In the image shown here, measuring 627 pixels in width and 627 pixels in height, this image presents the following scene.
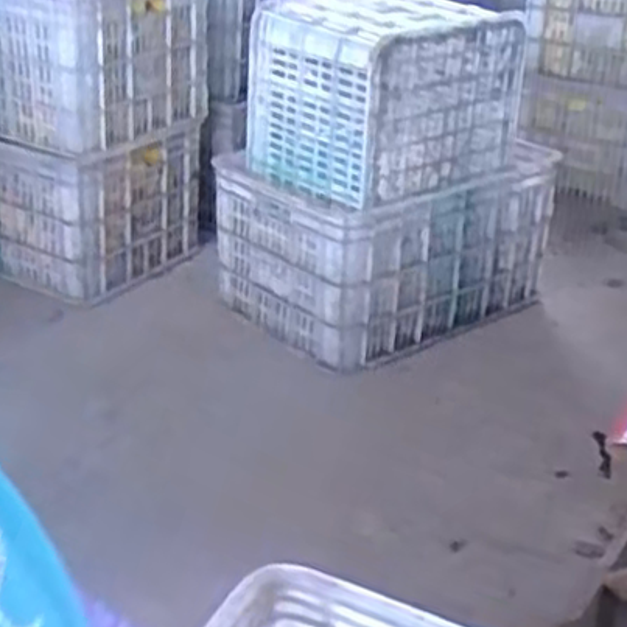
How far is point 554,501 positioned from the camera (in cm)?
136.7

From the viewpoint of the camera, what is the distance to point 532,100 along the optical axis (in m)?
2.234

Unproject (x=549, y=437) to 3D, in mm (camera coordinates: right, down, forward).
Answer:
(332, 174, 1484)

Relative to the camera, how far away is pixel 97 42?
5.284 feet

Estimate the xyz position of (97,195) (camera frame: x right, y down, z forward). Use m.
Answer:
(-0.368, -0.201, 1.710)

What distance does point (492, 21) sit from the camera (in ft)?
5.128

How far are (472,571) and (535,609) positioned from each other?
0.082m

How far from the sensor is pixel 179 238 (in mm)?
1949

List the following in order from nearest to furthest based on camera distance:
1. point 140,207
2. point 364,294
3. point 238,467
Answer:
point 238,467
point 364,294
point 140,207

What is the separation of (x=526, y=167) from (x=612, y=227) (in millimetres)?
549

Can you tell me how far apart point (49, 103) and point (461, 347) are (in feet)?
2.606

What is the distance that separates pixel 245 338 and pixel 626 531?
68.0cm

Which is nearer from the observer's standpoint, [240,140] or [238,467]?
[238,467]

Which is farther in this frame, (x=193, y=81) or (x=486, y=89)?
(x=193, y=81)

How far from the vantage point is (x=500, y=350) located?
1728mm

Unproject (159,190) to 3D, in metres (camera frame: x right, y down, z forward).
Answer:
(-0.280, -0.223, 1.836)

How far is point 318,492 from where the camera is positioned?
1.359m

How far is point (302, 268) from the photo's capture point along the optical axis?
1585mm

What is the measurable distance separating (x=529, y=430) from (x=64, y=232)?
0.819 metres

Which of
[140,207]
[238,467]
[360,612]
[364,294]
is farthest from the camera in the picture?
[140,207]

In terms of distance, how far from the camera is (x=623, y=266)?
203.1cm

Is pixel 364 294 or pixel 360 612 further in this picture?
pixel 364 294

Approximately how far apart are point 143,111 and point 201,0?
22.9 cm
